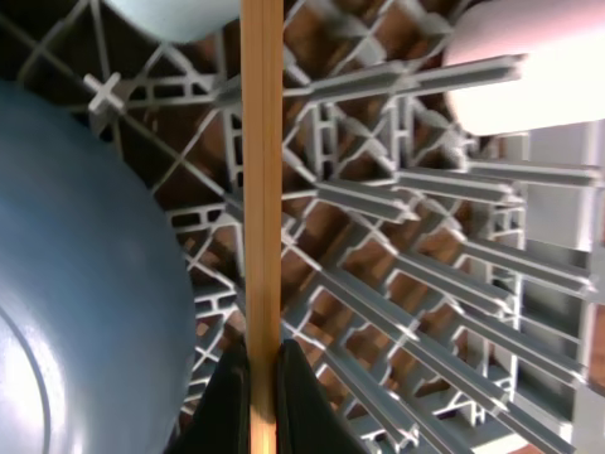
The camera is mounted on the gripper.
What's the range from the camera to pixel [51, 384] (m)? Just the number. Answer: 0.109
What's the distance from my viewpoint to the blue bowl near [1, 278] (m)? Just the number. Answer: 0.102
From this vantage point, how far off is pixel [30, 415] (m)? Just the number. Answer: 0.109
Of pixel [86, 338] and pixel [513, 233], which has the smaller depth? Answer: pixel [86, 338]
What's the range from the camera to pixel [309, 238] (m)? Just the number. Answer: 0.242
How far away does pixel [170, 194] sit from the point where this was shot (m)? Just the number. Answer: 0.205
